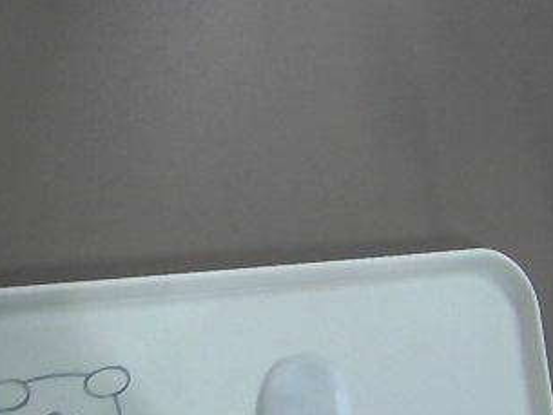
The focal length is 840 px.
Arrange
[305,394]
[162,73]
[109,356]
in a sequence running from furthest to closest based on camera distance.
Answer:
[162,73] → [109,356] → [305,394]

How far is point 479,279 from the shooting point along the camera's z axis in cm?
44.8

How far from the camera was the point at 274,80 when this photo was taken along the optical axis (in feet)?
1.356

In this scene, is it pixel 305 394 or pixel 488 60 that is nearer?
pixel 305 394

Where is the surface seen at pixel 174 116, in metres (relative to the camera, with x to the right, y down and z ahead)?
(-0.047, -0.042, 0.387)

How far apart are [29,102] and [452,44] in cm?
23.5

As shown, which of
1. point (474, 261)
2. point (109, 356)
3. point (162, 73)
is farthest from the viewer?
point (474, 261)

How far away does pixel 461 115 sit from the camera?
1.515ft

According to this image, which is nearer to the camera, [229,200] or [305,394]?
[305,394]

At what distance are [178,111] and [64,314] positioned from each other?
0.106 metres

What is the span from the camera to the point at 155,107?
0.384 meters

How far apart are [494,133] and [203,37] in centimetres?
17.5

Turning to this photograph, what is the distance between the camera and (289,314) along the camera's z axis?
0.397 metres

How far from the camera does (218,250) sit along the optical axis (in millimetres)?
387

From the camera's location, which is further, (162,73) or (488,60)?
(488,60)

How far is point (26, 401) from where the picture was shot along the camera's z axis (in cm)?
33.9

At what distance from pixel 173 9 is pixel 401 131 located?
13.5cm

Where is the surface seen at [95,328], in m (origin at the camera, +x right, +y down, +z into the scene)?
(-0.076, 0.051, 0.356)

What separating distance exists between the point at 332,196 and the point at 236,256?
2.39 inches

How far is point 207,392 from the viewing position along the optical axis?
37.4 centimetres

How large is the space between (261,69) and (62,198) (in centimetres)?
11.8

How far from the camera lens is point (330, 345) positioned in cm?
40.4

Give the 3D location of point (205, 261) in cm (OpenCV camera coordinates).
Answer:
(-3.2, 2.5, 38.4)
